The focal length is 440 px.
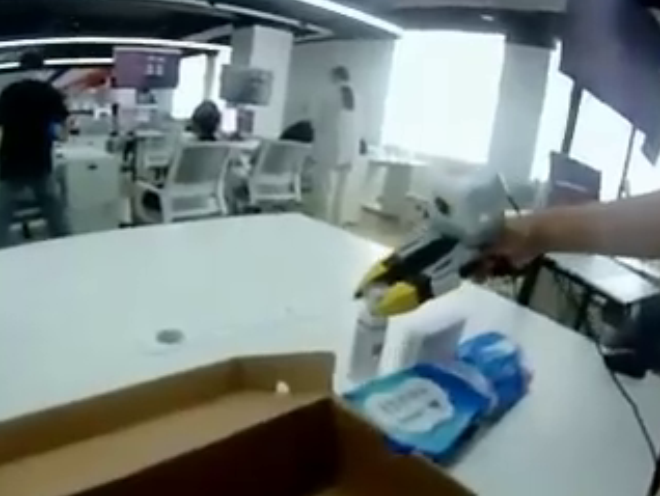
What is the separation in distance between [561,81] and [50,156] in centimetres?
489.1

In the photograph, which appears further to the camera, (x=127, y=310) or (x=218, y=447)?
(x=127, y=310)

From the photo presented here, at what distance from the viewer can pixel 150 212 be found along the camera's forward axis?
2679 mm

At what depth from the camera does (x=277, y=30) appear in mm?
5977

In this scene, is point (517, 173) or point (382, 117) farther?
point (382, 117)

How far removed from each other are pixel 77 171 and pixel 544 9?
174.13 inches

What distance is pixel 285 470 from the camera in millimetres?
327

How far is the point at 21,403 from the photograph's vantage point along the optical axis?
14.96 inches

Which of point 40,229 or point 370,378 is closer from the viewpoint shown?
point 370,378

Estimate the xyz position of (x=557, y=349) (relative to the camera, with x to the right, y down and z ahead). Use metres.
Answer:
(0.421, 0.169, 0.715)

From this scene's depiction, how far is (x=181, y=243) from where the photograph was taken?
0.98 metres

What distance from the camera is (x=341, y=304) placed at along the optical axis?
76.8 cm

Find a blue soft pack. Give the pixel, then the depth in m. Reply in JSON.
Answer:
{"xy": [432, 397], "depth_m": 0.457}

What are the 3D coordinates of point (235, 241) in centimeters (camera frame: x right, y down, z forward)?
(-22.5, -1.8, 103.8)

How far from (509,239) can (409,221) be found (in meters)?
4.67

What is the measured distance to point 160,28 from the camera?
589.9 centimetres

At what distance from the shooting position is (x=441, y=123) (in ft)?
17.19

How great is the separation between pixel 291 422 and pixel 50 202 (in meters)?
2.76

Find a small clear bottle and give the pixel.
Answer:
[368,339]
